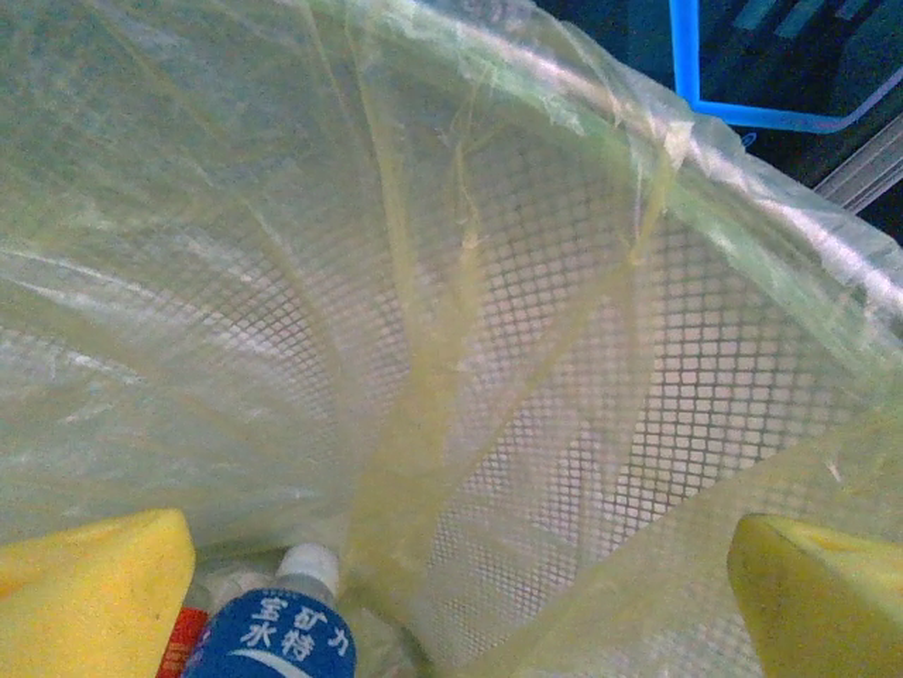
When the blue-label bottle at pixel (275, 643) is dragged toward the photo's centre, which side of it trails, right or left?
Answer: left
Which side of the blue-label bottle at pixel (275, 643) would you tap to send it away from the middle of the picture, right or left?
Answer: right
